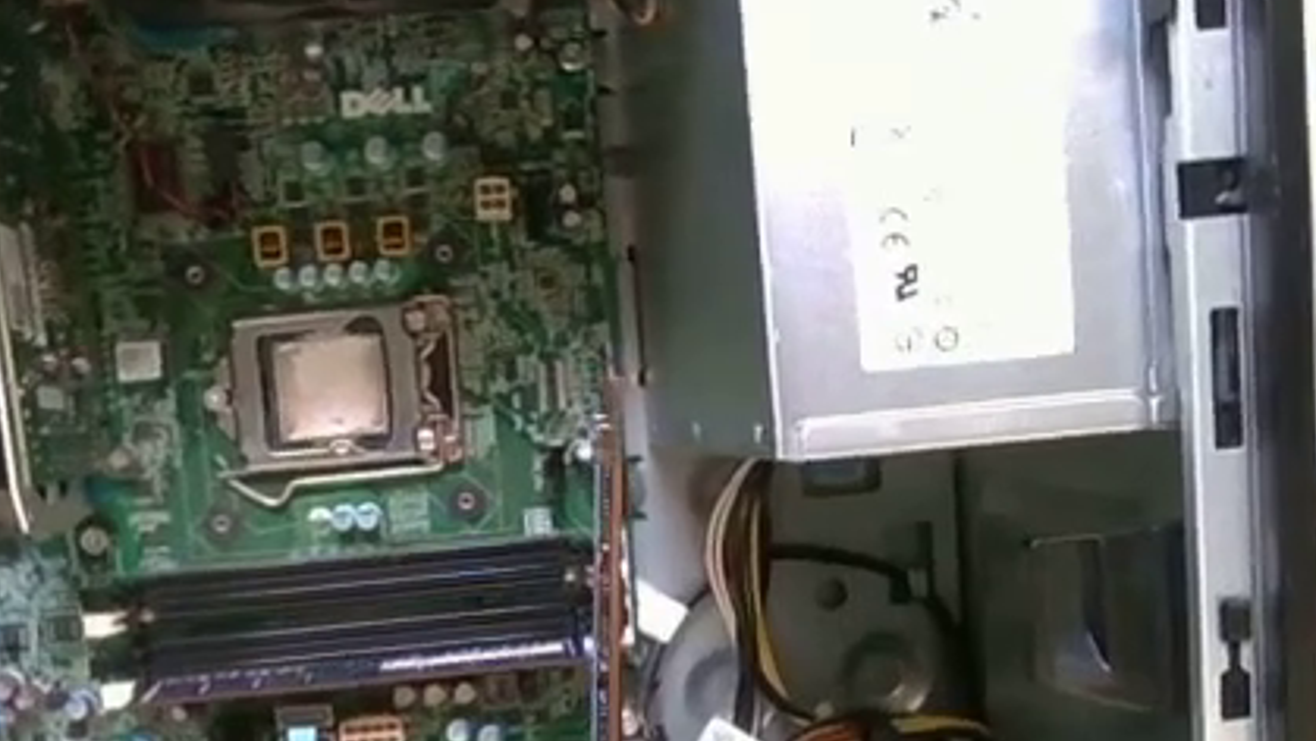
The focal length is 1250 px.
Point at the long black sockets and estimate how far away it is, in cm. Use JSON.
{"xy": [356, 613], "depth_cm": 37.7}
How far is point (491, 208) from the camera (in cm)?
36.7
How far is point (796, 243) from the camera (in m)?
0.239
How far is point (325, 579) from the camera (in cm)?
37.6
